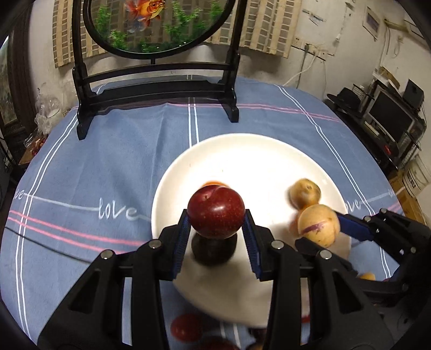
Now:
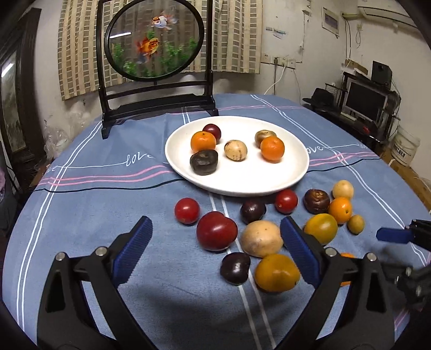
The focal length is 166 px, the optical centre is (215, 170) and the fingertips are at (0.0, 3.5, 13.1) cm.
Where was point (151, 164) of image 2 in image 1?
[129, 234]
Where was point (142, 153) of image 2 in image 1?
[119, 206]
